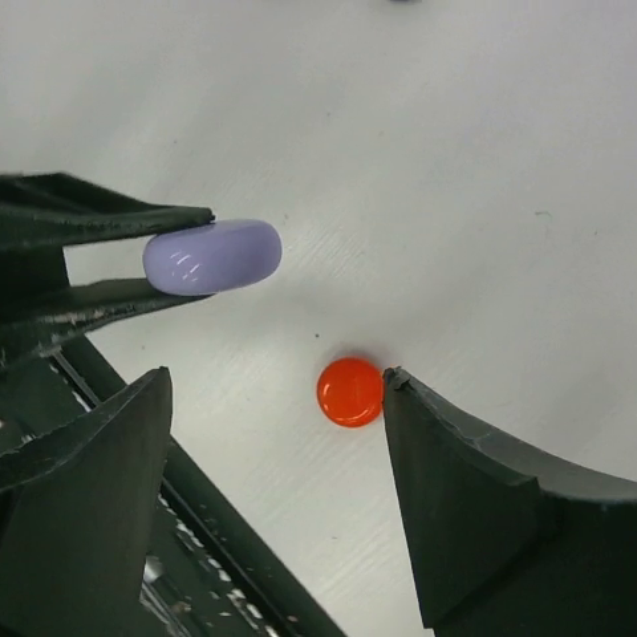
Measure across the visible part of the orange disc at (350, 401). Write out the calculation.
Real span ~ 4.7 cm
Endpoints: (350, 357), (350, 426)
Span in pixels = 426 - 357 = 69 px
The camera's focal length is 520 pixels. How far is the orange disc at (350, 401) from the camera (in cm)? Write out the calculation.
Depth = focal length * real span / span in pixels = 520 * 4.7 / 69 = 35.4 cm
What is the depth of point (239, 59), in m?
0.41
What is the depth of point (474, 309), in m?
0.35
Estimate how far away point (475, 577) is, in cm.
7.9
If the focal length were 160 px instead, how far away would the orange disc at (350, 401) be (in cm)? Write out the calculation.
Depth = focal length * real span / span in pixels = 160 * 4.7 / 69 = 10.9 cm
